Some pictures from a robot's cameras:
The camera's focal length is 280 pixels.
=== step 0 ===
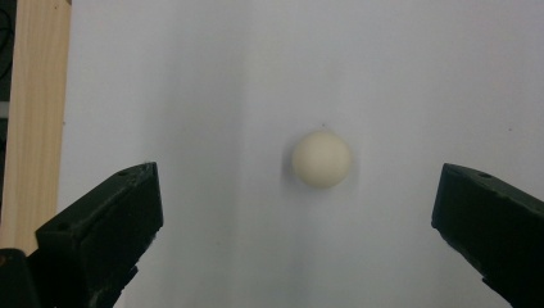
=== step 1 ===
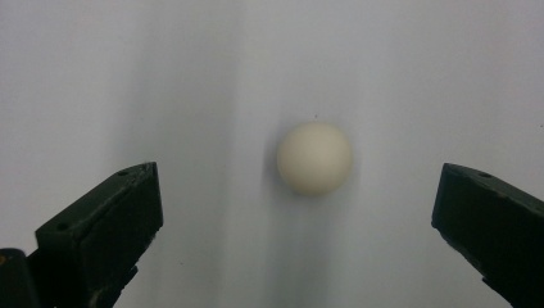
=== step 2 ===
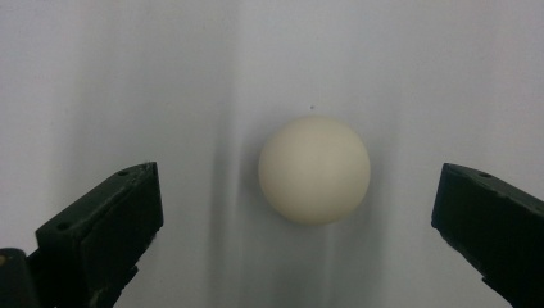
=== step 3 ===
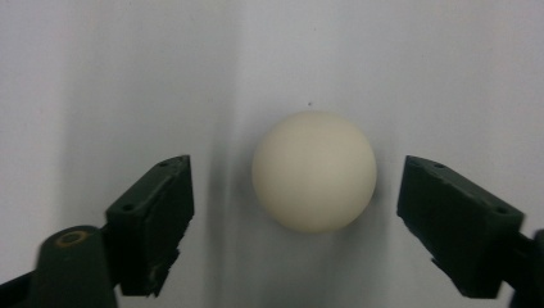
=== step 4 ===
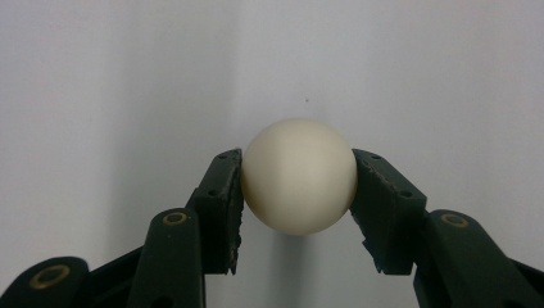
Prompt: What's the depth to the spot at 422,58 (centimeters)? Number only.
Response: 14.4

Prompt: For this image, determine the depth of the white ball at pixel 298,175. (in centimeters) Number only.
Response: 7.4

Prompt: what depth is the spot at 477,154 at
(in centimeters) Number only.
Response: 14.0

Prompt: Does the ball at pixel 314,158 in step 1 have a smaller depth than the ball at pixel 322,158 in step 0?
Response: Yep.

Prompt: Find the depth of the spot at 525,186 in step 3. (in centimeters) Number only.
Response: 11.1

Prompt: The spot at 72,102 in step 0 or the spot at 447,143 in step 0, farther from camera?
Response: spot at 72,102 in step 0

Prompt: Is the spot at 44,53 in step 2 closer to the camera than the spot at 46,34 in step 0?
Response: Yep.

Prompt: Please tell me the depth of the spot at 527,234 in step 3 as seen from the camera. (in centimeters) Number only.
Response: 10.5

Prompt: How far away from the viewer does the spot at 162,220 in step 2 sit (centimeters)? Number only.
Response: 8.4

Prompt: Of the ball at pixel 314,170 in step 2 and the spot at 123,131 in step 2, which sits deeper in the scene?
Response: spot at 123,131 in step 2

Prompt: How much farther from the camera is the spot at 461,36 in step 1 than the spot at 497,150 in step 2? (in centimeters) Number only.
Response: 4.5

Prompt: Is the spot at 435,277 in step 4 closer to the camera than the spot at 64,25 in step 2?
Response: Yep.

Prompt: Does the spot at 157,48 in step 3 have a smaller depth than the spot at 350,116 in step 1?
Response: Yep.

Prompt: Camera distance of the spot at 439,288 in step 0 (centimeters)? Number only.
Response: 19.8

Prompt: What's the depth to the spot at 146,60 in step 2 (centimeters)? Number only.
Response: 13.2

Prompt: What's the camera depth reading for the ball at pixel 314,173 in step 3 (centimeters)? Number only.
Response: 7.8

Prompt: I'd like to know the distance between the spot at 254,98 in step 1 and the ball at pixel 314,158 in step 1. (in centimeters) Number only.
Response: 6.7

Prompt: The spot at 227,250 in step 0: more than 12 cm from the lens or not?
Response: Yep.

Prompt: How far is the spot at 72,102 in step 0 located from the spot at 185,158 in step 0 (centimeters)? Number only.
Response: 13.1

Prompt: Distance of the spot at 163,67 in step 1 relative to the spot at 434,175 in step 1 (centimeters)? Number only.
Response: 18.7

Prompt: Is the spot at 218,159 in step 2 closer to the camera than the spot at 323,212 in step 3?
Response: Nope.

